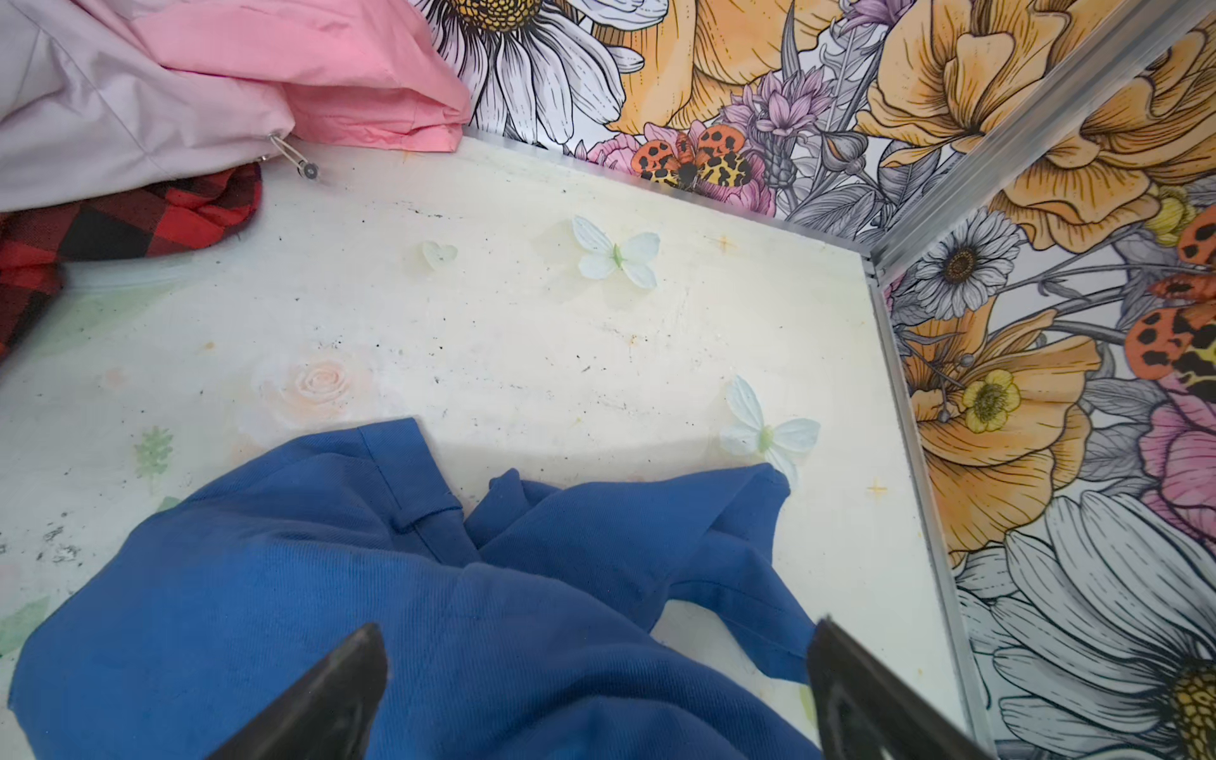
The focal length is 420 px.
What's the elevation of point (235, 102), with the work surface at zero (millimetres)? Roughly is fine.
87
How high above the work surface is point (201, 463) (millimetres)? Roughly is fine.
0
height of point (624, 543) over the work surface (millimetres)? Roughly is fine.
65
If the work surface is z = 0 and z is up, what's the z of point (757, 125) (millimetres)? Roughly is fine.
82
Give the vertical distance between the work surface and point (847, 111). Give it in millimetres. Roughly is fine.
123
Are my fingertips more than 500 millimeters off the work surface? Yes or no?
No.
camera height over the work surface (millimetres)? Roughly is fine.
349
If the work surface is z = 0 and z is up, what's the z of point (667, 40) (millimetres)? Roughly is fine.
129
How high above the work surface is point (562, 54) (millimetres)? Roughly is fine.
86
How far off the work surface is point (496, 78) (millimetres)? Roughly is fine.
44
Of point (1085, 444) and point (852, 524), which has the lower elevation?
point (852, 524)
